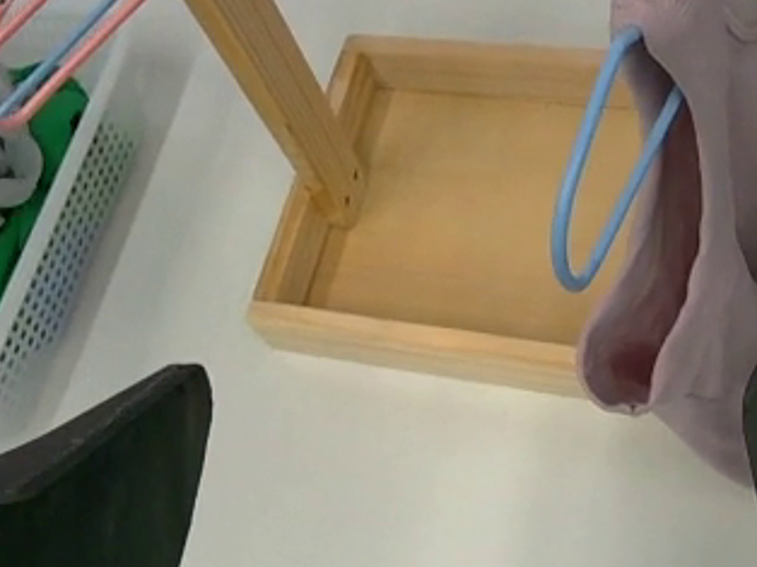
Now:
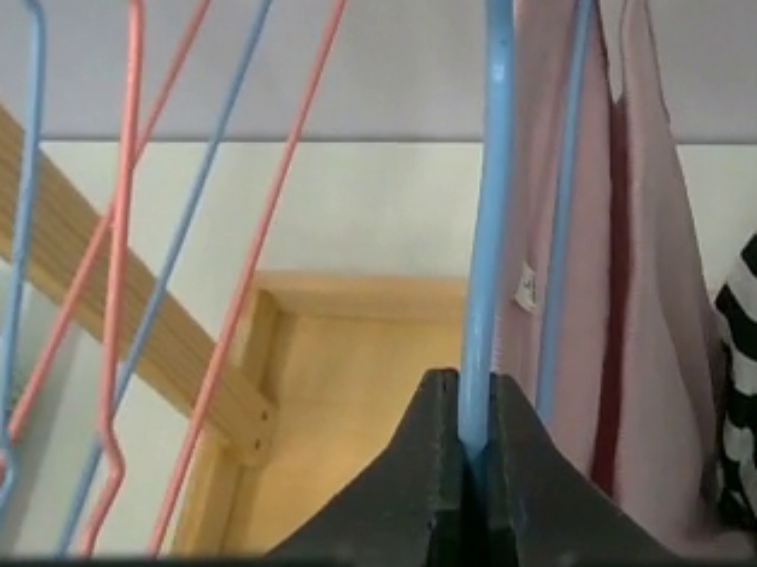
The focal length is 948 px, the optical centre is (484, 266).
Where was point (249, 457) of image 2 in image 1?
[338, 212]
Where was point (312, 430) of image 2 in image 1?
[401, 195]
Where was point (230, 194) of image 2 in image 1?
out of view
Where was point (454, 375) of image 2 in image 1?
on the gripper
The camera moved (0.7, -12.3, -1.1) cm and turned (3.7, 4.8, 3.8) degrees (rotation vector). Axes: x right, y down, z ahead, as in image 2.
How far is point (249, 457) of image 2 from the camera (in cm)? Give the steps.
In image 1: (338, 212)
Lens distortion: small
With the camera's turn undone = (338, 212) rotated by (-3.7, -4.8, -3.8) degrees = (254, 285)
Parallax in y = 285 − 457 = -172 px
Pixels from centre = 285 − 266 = 19 px
Depth = (focal length × move down − pixels from centre × move ahead) / parallax = (948 × (-12.3) − 19 × (-1.1)) / (-172) = (-11660.4 − (-20.9)) / (-172) = -11639.5 / (-172) = 67.7 cm
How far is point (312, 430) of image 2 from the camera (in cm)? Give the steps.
In image 1: (401, 195)
Lens distortion: small
With the camera's turn undone = (401, 195) rotated by (-3.7, -4.8, -3.8) degrees = (318, 264)
Parallax in y = 264 − 430 = -166 px
Pixels from centre = 264 − 266 = -2 px
Depth = (focal length × move down − pixels from centre × move ahead) / parallax = (948 × (-12.3) − (-2) × (-1.1)) / (-166) = (-11660.4 − 2.2) / (-166) = -11662.6 / (-166) = 70.3 cm
